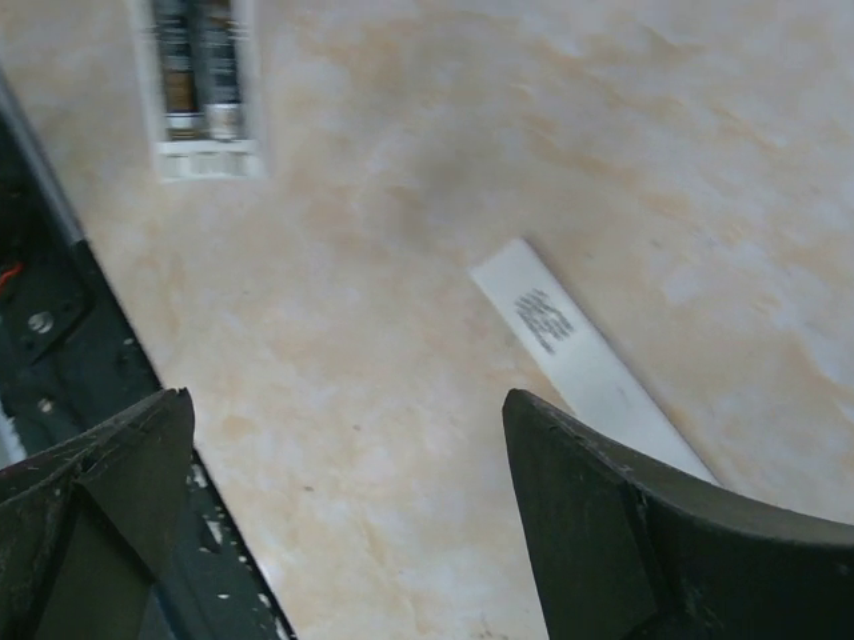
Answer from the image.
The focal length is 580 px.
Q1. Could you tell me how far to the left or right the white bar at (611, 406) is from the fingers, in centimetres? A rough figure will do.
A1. right by 11 cm

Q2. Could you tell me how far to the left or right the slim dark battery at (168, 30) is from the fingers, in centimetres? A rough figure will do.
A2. left by 4 cm

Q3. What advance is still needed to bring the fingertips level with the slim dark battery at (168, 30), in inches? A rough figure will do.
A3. 3 in

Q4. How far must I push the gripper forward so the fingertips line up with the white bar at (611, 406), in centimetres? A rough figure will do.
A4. 5 cm

